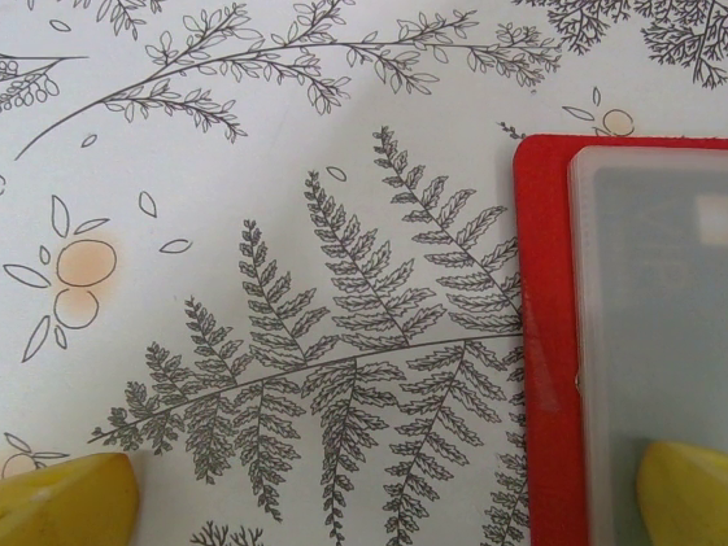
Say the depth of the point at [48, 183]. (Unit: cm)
12 cm.

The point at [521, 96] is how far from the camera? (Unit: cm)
12 cm.

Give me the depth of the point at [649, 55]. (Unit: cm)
12 cm.

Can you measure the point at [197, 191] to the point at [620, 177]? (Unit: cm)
9 cm.

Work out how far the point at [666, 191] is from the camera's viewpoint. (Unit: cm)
11 cm.

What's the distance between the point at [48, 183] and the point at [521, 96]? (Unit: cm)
11 cm.

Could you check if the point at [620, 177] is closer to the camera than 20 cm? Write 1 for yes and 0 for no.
1

